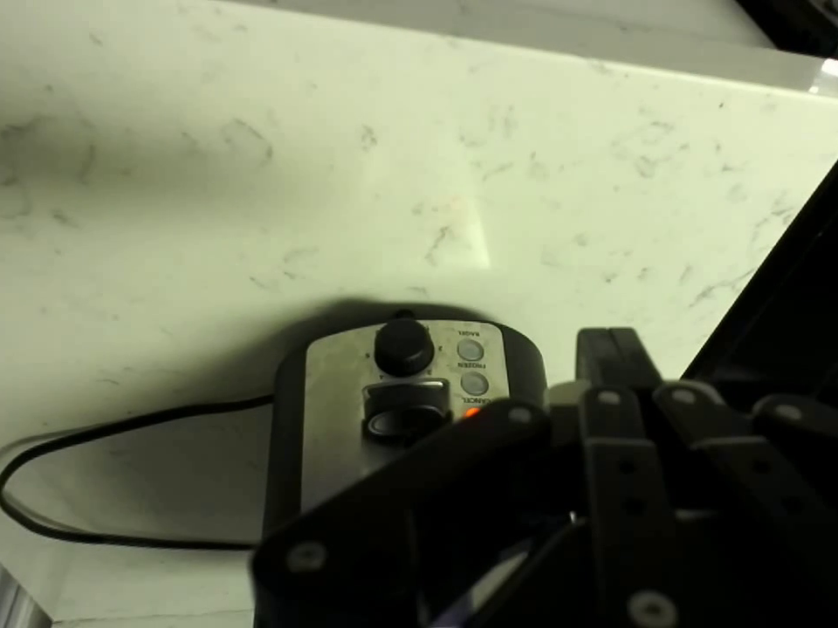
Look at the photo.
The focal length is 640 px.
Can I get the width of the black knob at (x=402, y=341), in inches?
1.1 inches
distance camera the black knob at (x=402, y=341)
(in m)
0.309 metres
